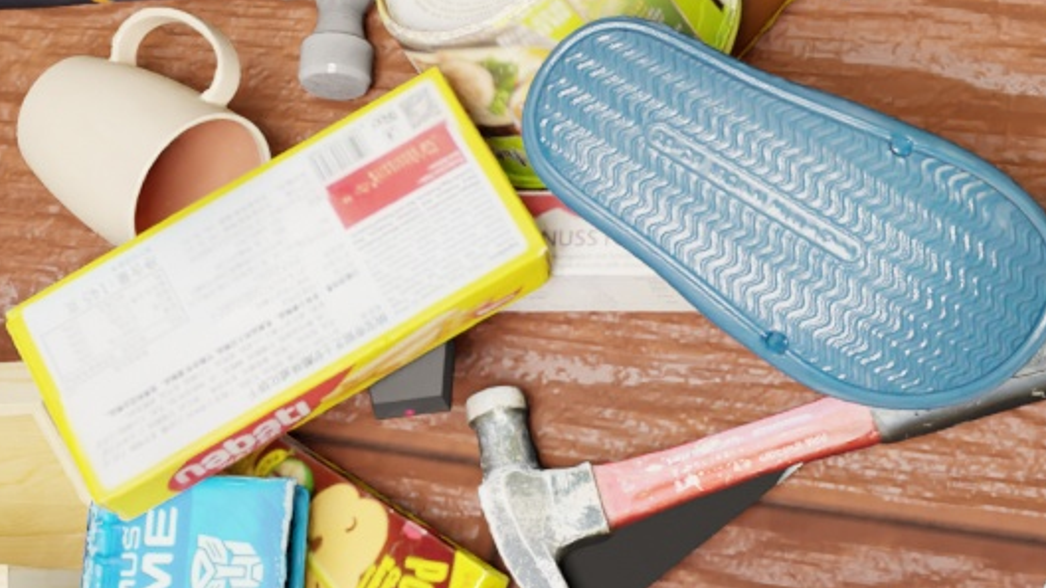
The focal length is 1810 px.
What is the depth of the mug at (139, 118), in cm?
84.6
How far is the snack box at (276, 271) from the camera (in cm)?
72.1
